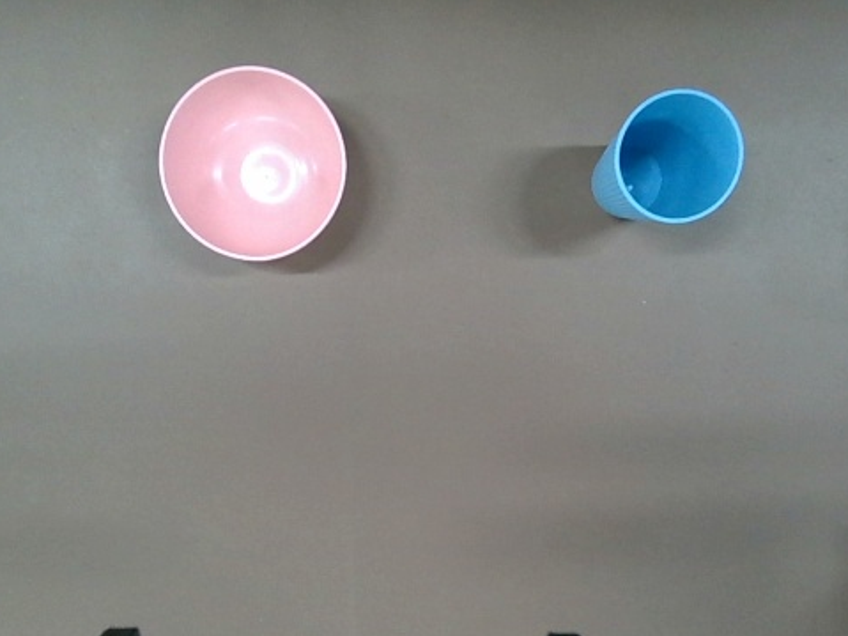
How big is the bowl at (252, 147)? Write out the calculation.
True size ≈ 13.7 cm
Opposite edges: (253, 66), (253, 259)
Apparent size = 259 − 66 = 193 px
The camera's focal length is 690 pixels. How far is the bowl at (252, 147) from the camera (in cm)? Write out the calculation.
Distance = focal length × true size / apparent size = 690 × 13.7 / 193 = 49.0 cm
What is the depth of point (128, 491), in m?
0.583
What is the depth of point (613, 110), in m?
0.531
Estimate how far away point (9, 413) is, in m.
0.575
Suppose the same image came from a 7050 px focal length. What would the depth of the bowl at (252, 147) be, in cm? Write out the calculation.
Distance = focal length × true size / apparent size = 7050 × 13.7 / 193 = 500.4 cm
